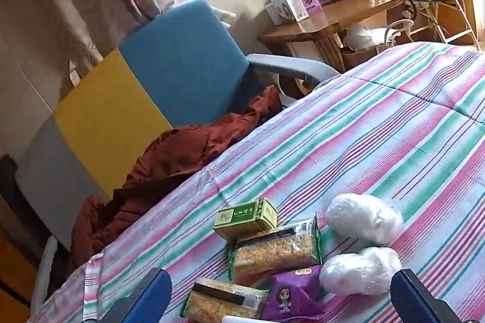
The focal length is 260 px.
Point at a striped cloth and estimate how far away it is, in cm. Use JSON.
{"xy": [477, 143], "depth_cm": 25.1}
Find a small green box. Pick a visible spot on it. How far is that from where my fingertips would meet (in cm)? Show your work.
Where the fingertips would meet: pixel (282, 265), depth ≈ 12.9 cm
Small green box: pixel (247, 218), depth ≈ 29.6 cm
Forward = object depth - fingertip depth = 29.6 - 12.9 = 16.7 cm
Right of the fingertips ≈ -3.9 cm
Down from the fingertips ≈ -0.7 cm
Total distance = sqrt(forward^2 + right^2 + down^2) = sqrt(16.7^2 + (-3.9)^2 + (-0.7)^2) = 17.2 cm
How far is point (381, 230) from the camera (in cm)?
21.9
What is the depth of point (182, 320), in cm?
27.3
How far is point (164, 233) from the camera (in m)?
0.40
